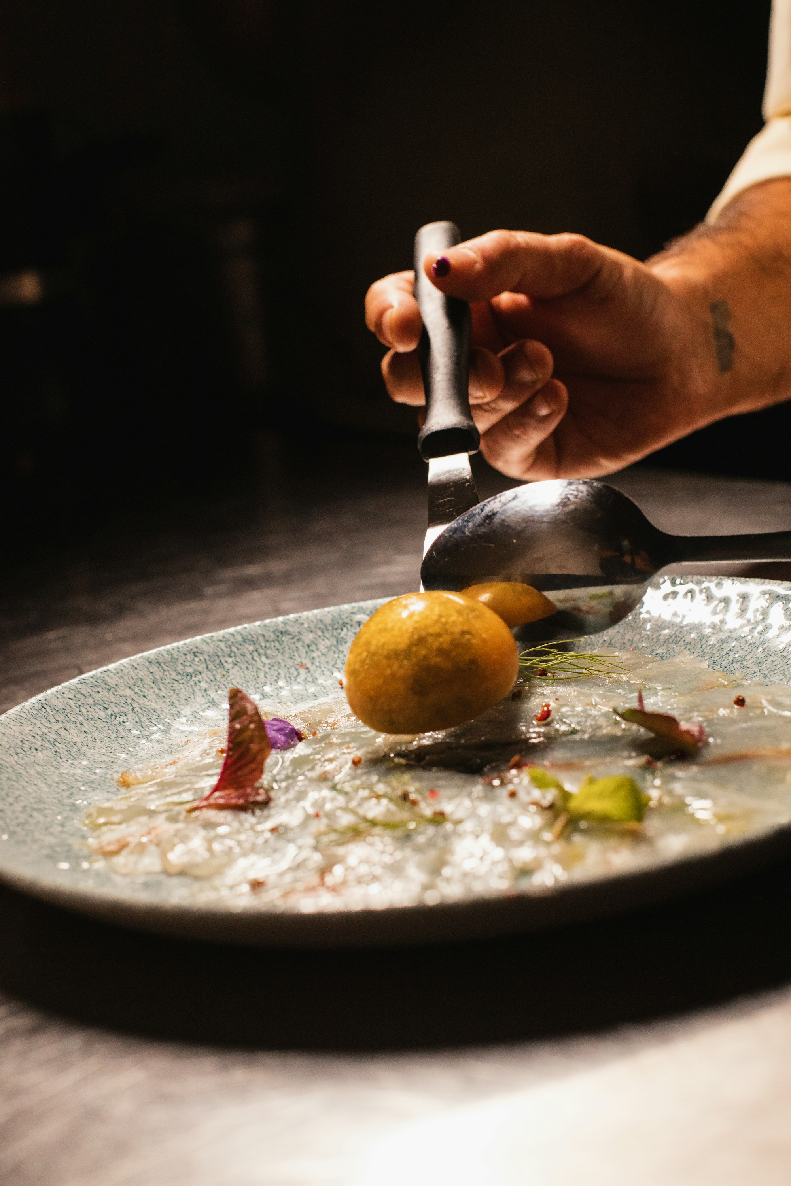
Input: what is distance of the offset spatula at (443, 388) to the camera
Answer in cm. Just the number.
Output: 63.6
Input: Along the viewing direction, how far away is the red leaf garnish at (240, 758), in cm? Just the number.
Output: 46.5
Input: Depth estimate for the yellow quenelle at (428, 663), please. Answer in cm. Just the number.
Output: 48.1
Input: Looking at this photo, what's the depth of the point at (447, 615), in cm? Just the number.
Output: 48.8
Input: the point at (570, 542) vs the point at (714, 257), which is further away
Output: point at (714, 257)
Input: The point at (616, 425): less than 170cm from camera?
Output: Yes
